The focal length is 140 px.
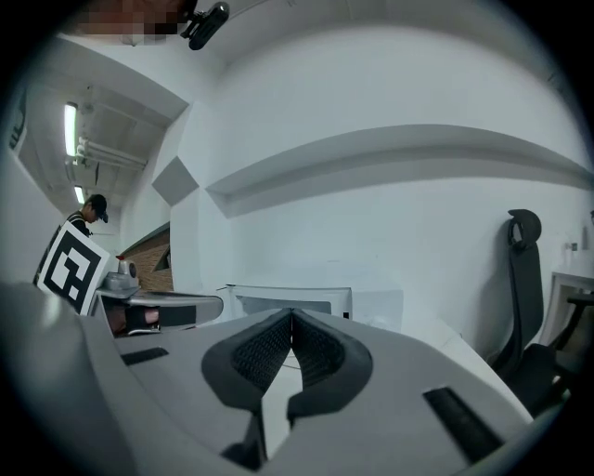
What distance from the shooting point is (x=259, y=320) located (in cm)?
8.5

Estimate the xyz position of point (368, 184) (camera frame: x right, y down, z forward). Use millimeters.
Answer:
(290, -210, 505)

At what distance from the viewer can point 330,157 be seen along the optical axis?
541 millimetres

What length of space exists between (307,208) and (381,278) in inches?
16.23

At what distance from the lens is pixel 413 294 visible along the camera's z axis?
0.423 meters

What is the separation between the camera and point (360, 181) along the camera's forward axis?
0.517 m

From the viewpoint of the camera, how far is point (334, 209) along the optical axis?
1.818 feet

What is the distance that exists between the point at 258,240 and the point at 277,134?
0.488m

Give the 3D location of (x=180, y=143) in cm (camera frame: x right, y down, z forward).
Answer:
(-58.3, -47.1, 50.8)

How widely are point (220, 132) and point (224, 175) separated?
12.80 inches

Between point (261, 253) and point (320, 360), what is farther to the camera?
point (261, 253)

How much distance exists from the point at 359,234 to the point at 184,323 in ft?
1.809

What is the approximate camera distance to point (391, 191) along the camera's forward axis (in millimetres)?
472

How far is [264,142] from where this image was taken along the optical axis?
20.25 inches

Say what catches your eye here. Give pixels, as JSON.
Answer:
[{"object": "microwave", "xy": [289, 300]}]

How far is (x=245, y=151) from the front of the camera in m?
0.550

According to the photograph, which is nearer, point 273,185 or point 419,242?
point 419,242

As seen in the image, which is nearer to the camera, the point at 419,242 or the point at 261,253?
the point at 419,242
